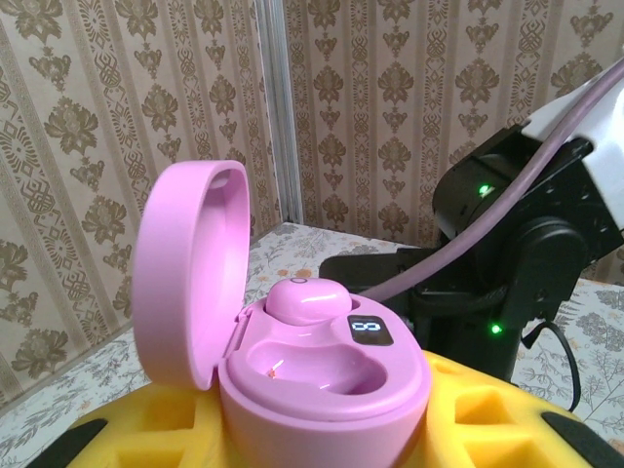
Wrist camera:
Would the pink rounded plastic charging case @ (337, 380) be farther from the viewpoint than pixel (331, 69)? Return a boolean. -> False
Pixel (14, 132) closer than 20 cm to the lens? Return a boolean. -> False
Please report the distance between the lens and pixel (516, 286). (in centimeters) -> 17.4 cm
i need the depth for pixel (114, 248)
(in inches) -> 22.7 in
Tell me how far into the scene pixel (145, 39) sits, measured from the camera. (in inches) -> 22.1 in
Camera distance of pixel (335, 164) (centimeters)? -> 83.2 cm
